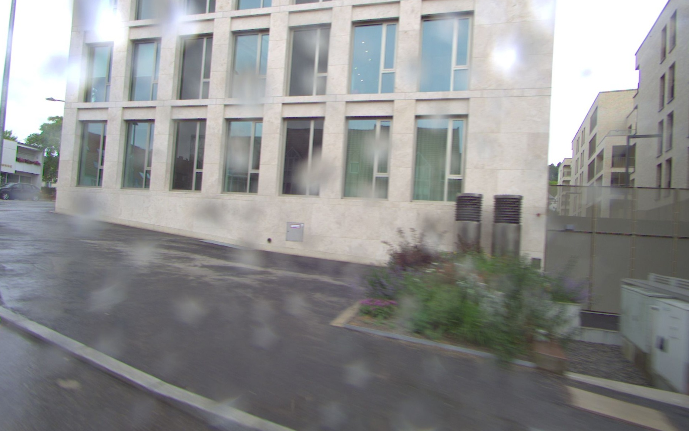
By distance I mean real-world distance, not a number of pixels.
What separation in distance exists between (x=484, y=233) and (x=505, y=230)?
137 cm

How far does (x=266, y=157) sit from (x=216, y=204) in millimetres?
2993

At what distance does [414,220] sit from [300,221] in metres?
4.53

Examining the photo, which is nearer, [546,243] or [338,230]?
[546,243]

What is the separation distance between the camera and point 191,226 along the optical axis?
16.1 meters

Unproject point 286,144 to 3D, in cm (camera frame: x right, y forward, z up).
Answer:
(-244, 1546, 286)

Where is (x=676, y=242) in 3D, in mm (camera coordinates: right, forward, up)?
(10415, 11501, -825)

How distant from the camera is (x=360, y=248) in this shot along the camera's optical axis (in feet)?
46.2

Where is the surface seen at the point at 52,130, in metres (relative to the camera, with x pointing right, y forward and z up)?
(-40.29, 50.47, 11.28)

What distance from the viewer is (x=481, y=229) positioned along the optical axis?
1239 centimetres

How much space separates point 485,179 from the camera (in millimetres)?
13105

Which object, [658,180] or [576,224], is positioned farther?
[658,180]

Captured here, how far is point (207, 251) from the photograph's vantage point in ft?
39.7

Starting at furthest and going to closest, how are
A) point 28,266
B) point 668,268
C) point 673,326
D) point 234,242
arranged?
point 234,242 > point 668,268 > point 28,266 > point 673,326

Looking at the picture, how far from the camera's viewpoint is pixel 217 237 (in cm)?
1568

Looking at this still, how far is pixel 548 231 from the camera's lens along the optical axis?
1253 cm

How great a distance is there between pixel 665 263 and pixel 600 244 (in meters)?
1.86

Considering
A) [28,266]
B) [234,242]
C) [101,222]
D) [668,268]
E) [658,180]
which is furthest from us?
[658,180]

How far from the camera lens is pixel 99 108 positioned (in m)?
17.8

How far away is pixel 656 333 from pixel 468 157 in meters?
8.39

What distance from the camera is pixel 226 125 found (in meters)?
16.2

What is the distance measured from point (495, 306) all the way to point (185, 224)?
14.5 metres

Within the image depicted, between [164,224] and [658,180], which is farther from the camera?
[658,180]
